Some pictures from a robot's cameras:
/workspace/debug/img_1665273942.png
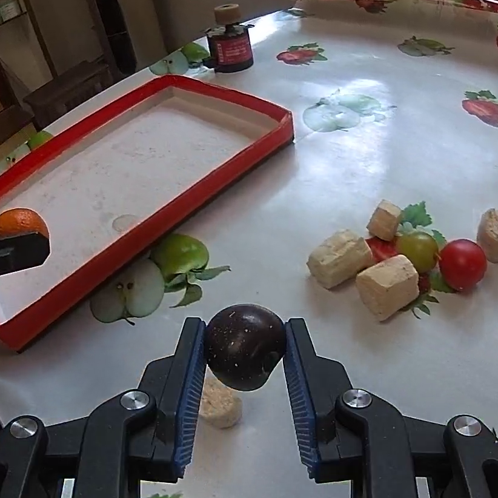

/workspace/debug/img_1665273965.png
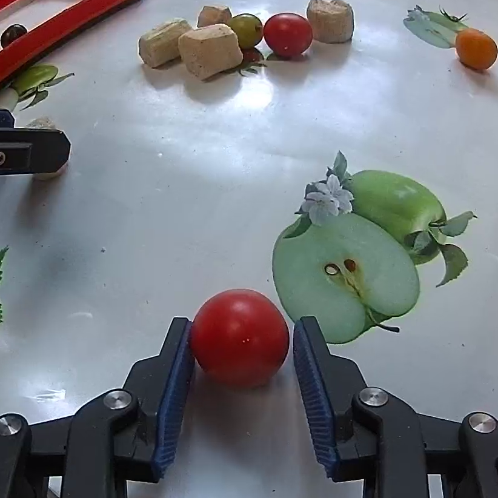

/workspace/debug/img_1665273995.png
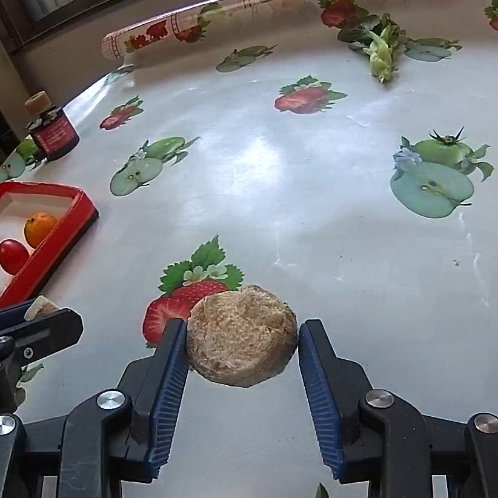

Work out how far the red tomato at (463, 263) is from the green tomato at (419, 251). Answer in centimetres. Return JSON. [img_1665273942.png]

{"estimate_cm": 3.0}

